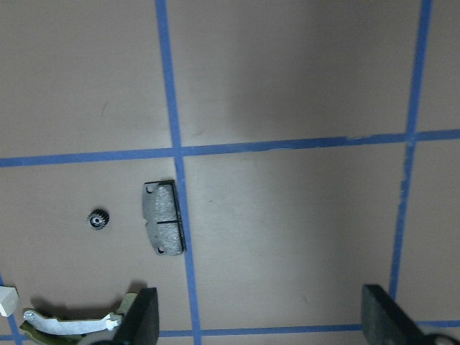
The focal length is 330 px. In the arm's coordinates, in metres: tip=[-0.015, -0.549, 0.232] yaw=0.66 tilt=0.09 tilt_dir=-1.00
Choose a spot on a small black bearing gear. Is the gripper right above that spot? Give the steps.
Small black bearing gear: pixel (98, 218)
Spot straight below the gripper: (245, 180)
Gap right in the picture ≈ -0.181 m
Gap up in the picture ≈ -0.044 m
Picture right, in the arm's axes = (cos(yaw), sin(yaw)) = (cos(0.66), sin(0.66)) = (0.790, 0.613)
Picture up, in the arm's axes = (-sin(yaw), cos(yaw)) = (-0.613, 0.790)
Move = gap right × picture right + gap up × picture up = -0.181 × (0.790, 0.613) + (-0.044) × (-0.613, 0.790) = (-0.116, -0.146) m
New position = tip + move = (-0.015, -0.549) + (-0.116, -0.146) = (-0.131, -0.695) m
Length of the move = √((-0.116)² + (-0.146)²) = 0.186 m
Lined up (within 0.02 m)? 0.186 ≥ 0.02, so no
